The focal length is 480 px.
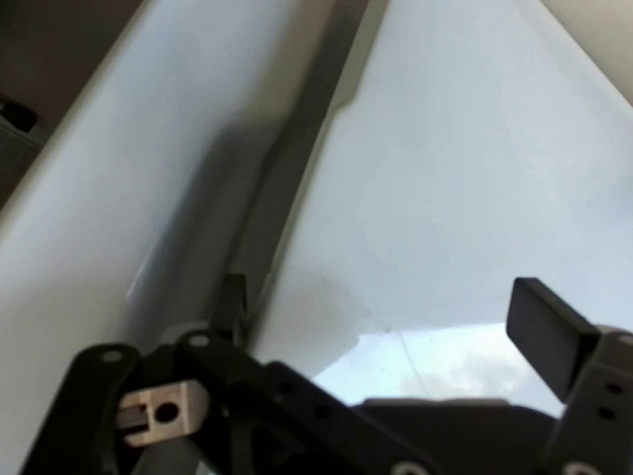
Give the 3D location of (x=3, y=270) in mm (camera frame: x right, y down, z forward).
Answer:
(-97, 10, 144)

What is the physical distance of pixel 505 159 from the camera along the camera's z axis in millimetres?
337

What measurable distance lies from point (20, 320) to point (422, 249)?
0.638 feet

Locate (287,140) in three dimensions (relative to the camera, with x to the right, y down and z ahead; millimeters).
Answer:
(-14, -45, 226)

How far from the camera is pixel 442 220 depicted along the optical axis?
28.3 cm

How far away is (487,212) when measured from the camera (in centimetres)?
31.3

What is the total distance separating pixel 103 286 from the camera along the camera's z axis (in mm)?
162

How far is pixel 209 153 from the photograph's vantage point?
0.654 feet

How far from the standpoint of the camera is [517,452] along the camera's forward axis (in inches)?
3.37

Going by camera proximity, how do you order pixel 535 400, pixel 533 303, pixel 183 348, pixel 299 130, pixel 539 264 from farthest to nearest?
pixel 539 264 → pixel 535 400 → pixel 299 130 → pixel 533 303 → pixel 183 348

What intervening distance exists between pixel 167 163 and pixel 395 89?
0.15 metres

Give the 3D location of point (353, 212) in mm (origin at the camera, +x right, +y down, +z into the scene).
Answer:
(18, -13, 239)

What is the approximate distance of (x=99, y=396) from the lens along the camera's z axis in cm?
9.1

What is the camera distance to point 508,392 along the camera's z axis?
0.938 feet

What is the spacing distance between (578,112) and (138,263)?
38.8cm

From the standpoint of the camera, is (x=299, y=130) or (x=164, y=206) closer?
(x=164, y=206)

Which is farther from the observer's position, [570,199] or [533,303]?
[570,199]

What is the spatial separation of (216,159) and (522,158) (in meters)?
0.24

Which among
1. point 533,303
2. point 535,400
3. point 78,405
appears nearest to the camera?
point 78,405

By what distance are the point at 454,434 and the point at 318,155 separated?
6.43 inches

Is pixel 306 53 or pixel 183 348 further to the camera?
pixel 306 53

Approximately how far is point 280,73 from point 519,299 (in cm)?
14.5

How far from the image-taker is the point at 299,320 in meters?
0.21
